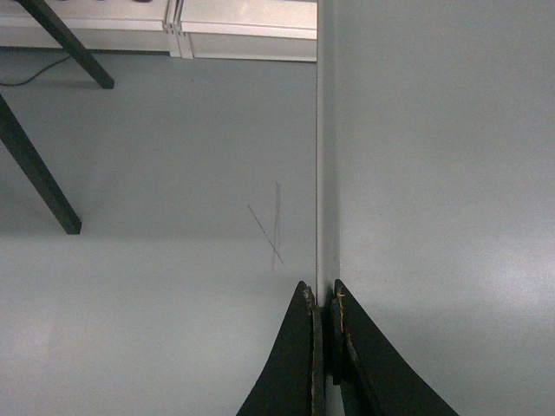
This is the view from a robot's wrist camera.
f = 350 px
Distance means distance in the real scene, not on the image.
<question>How far does pixel x=458, y=100 sit from pixel x=413, y=334?</question>
<answer>86 mm</answer>
<question>Of pixel x=541, y=74 and pixel x=357, y=381, which has the smaller depth?</question>
<answer>Pixel x=357, y=381</answer>
<question>Is the separation between pixel x=413, y=334 and the camera under 240 mm? Yes or no?</question>
<answer>Yes</answer>
<question>In this picture, how far from the camera is pixel x=458, y=100?</question>
<answer>129 mm</answer>
<question>depth of pixel x=380, y=63</question>
<answer>139 mm</answer>
<question>For my depth test, please say which of pixel x=389, y=92 and pixel x=413, y=329 is the farther object.</question>
<answer>Pixel x=389, y=92</answer>
<question>Work out how far pixel x=389, y=92 is from pixel x=380, y=63.</question>
<answer>15 mm</answer>
